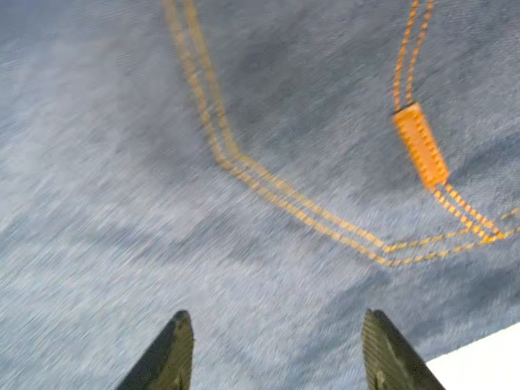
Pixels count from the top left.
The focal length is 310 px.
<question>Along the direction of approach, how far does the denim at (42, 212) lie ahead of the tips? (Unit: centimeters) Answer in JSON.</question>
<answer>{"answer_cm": 6.2}</answer>
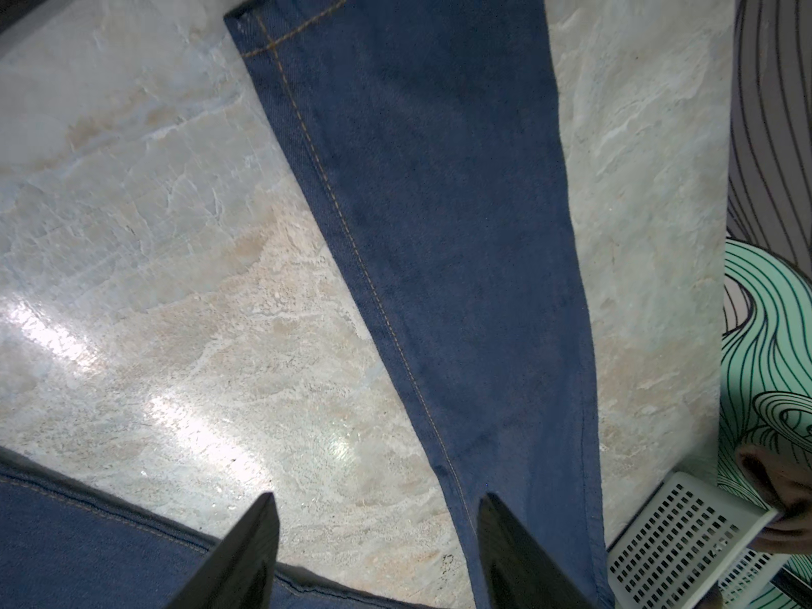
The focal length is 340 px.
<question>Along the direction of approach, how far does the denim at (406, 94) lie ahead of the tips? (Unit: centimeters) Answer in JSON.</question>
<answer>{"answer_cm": 14.3}</answer>
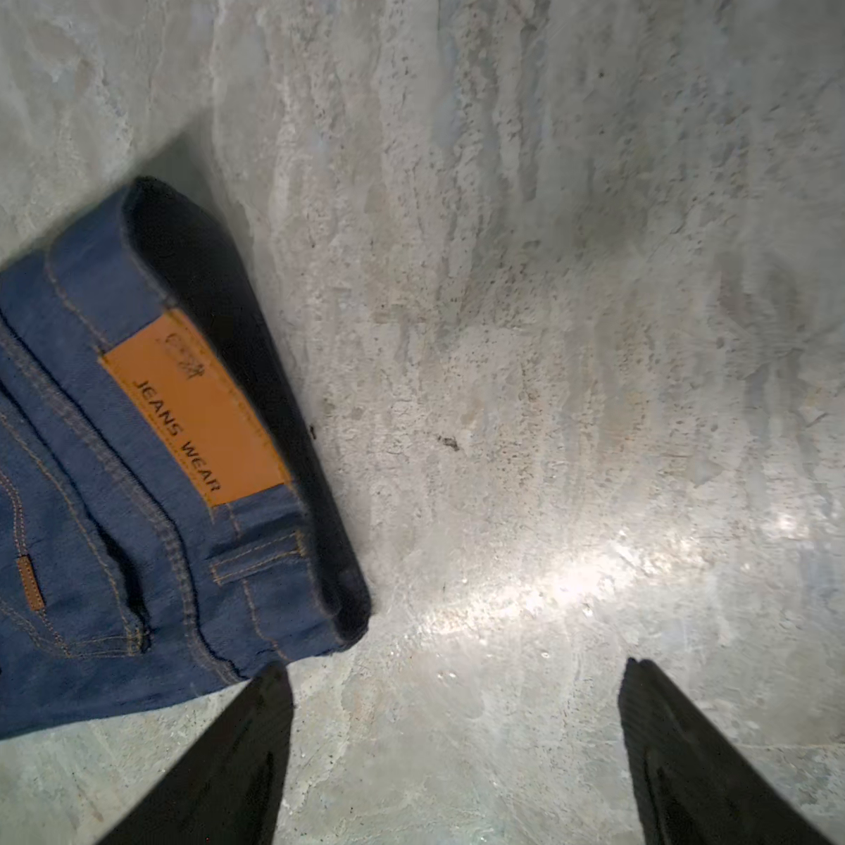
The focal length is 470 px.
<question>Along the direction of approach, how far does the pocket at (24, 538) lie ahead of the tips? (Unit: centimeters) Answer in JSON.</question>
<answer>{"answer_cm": 13.2}</answer>
